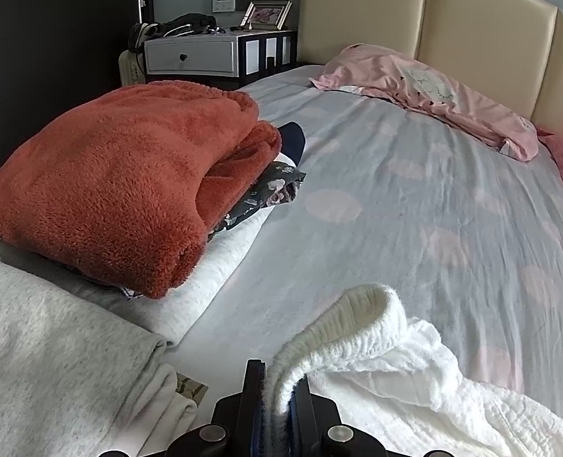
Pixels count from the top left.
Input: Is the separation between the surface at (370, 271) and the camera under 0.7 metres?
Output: yes
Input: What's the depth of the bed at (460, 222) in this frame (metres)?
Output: around 0.40 metres
